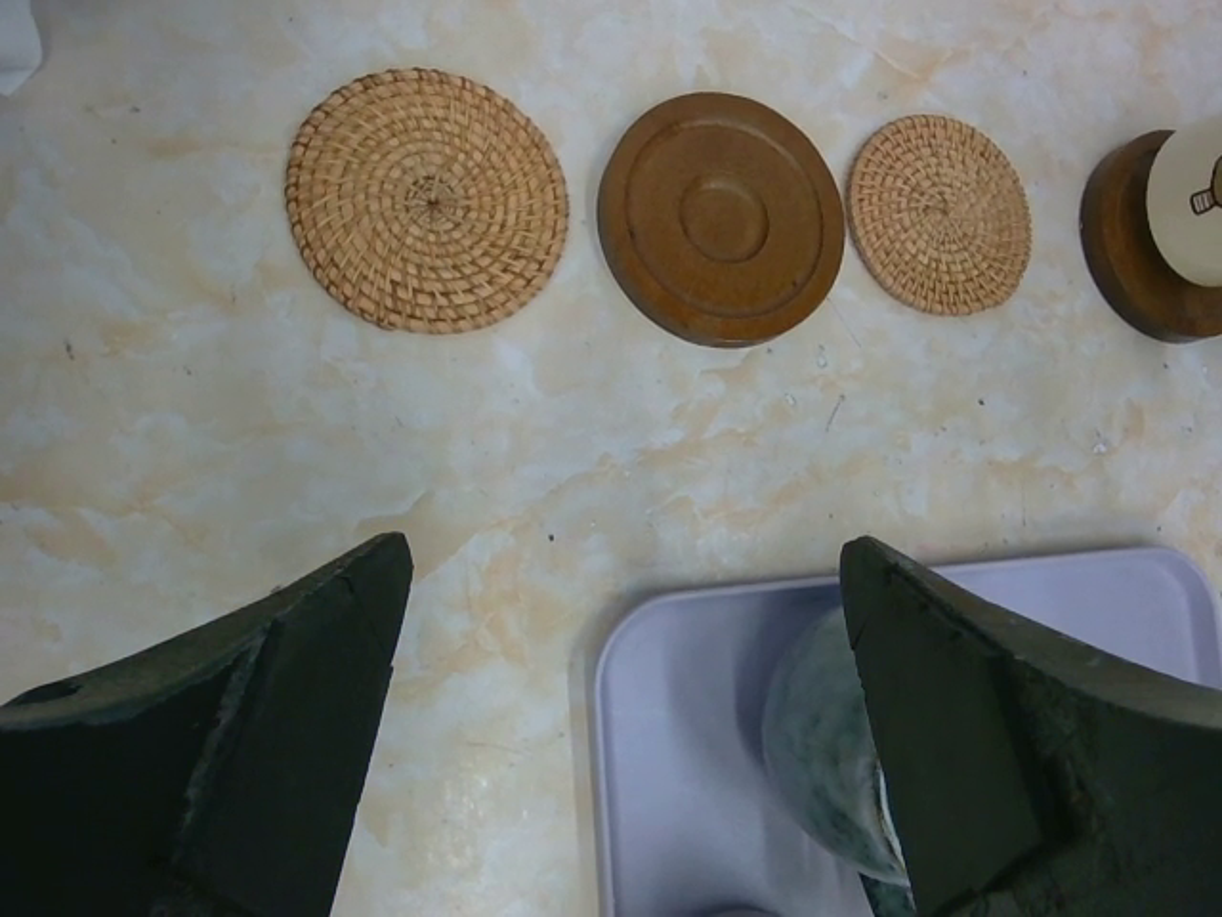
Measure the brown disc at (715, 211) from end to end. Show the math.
Physical size ~ 10.6 cm
Endpoints: (661, 103), (776, 332)
Size in pixels = sqrt((776 - 661)**2 + (332 - 103)**2) = 256 px
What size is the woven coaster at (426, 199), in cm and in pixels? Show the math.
Physical size ~ 10.5 cm
Endpoints: (287, 201), (566, 201)
Size in pixels = 566 - 287 = 279 px
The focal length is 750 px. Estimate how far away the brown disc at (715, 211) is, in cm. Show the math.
Distance from the camera = focal length * physical size / size in pixels = 750 * 10.6 / 256 = 31.1 cm
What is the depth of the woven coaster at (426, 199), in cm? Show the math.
Distance from the camera = focal length * physical size / size in pixels = 750 * 10.5 / 279 = 28.2 cm
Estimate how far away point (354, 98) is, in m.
0.284
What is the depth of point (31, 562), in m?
0.246
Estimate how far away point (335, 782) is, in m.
0.114
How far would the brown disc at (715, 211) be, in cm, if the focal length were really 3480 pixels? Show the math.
Distance from the camera = focal length * physical size / size in pixels = 3480 * 10.6 / 256 = 144.1 cm
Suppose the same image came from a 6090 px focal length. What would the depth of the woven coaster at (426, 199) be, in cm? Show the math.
Distance from the camera = focal length * physical size / size in pixels = 6090 * 10.5 / 279 = 229.2 cm
